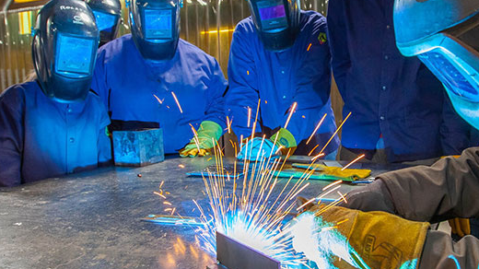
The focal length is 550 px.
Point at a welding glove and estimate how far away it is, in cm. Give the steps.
Pixel: (363, 245)
Opposite edges: (292, 229), (418, 258)
Size in pixels = √((418 − 292)² + (258 − 229)²) = 129 px
Real size ≈ 19.0 cm
Depth = focal length × real size ÷ size in pixels = 550 × 19.0 ÷ 129 = 81.0 cm
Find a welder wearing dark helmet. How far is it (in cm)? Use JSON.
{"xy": [369, 41], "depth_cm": 168.7}
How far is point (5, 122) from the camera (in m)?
1.51
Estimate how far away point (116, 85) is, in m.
2.03
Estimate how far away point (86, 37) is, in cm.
152.2
